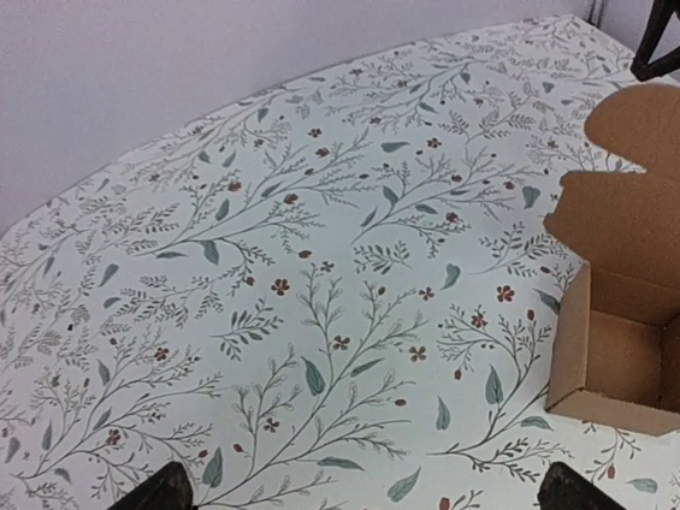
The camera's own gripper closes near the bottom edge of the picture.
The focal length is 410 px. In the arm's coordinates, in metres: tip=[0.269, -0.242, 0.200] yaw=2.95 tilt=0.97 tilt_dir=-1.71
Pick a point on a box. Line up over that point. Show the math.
Box: pixel (663, 233)
Spot straight below the gripper: (386, 498)
Offset right in the picture ~ 0.180 m
Offset up in the picture ~ 0.130 m
Picture right, in the arm's axes = (cos(yaw), sin(yaw)) = (cos(2.95), sin(2.95)) = (-0.982, 0.190)
Picture up, in the arm's axes = (-sin(yaw), cos(yaw)) = (-0.190, -0.982)
Move = offset right * picture right + offset up * picture up = 0.180 * (-0.982, 0.190) + 0.130 * (-0.190, -0.982) = (-0.201, -0.093) m
Target = tip + move = (0.269, -0.242) + (-0.201, -0.093) = (0.068, -0.335) m
Distance to move = sqrt((-0.201)**2 + (-0.093)**2) = 0.221 m
Already lined up (within 0.02 m)? 0.221 >= 0.02, so no
